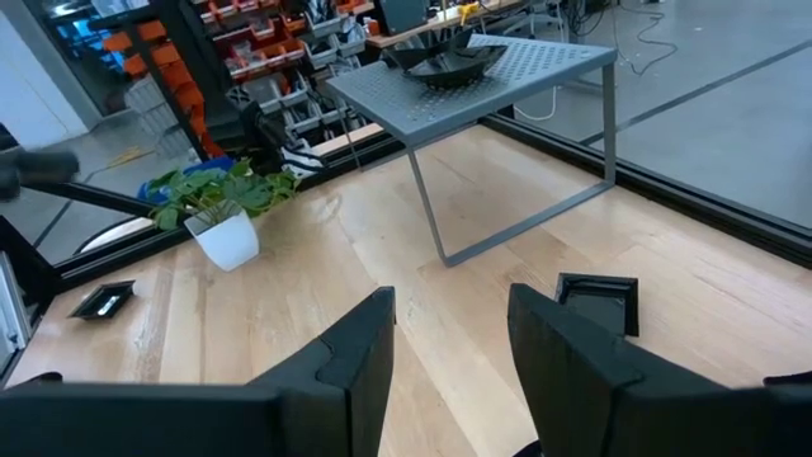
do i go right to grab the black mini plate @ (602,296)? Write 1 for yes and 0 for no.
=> 1
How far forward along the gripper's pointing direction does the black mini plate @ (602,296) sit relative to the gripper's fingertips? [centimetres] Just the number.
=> 20.7
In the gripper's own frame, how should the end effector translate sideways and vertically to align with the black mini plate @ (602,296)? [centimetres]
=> right by 15.2 and down by 11.6
